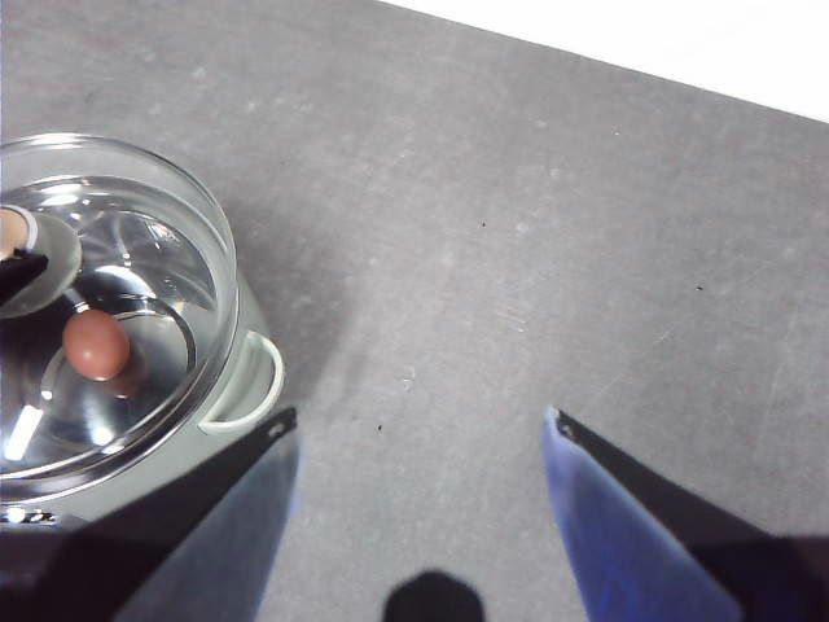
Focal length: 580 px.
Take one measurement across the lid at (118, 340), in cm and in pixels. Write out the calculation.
Physical span ≈ 22.5 cm
Endpoints: (118, 141), (118, 468)
Apparent span = 468 - 141 = 327 px
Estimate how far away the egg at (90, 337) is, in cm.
41.1
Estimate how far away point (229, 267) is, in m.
0.40
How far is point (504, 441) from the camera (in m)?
0.50
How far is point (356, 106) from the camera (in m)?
0.66
